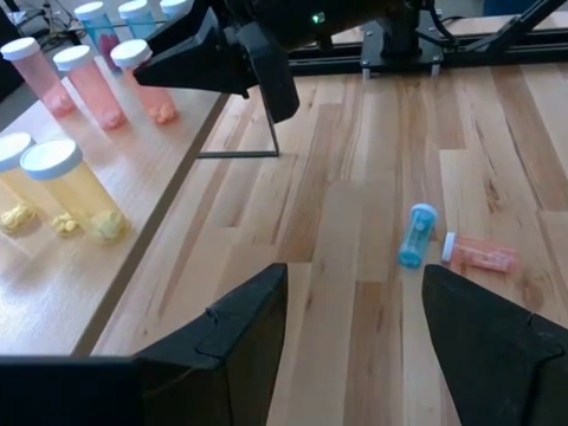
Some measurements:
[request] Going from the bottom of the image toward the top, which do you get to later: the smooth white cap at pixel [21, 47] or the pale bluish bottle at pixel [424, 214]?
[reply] the smooth white cap
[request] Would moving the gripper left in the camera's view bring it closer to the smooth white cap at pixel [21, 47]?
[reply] yes
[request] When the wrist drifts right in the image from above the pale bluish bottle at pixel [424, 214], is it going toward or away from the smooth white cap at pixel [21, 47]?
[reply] away from
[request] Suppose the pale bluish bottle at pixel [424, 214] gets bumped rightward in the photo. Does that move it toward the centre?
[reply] no
